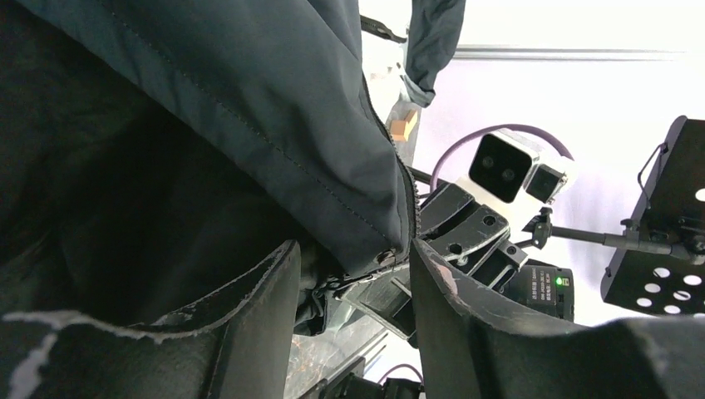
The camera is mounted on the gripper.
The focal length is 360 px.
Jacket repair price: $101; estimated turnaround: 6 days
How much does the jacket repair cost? The jacket repair costs $101.
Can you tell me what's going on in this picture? Black gripper fingers are at a dark zippered garment, with another robotic gripper holding its edge and a camera-like device and cables nearby.
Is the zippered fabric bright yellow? No, it's dark blue-grey.
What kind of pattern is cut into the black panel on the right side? Round holes
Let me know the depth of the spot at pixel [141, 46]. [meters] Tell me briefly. The spot at pixel [141, 46] sits about 0.138m away.
